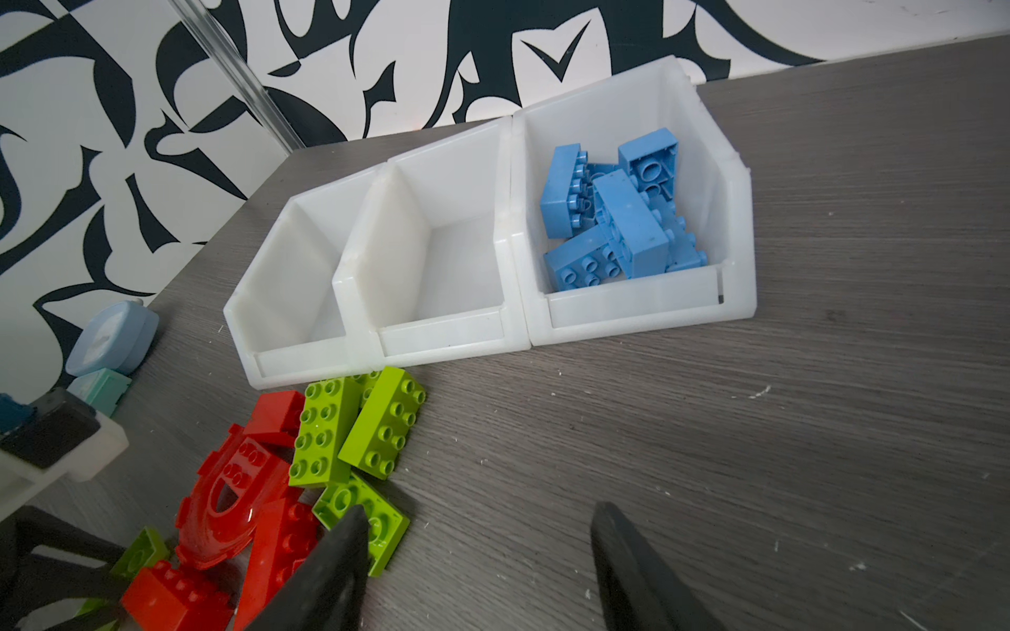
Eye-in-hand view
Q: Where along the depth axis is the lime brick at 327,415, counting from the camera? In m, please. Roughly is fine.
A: approx. 0.23 m
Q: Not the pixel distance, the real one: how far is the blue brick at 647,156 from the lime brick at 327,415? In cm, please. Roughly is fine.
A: approx. 26 cm
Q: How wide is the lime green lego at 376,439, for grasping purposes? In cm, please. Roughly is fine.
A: approx. 3 cm
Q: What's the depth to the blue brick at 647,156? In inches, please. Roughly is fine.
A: approx. 9 in
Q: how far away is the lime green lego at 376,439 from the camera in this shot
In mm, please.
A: approx. 226 mm
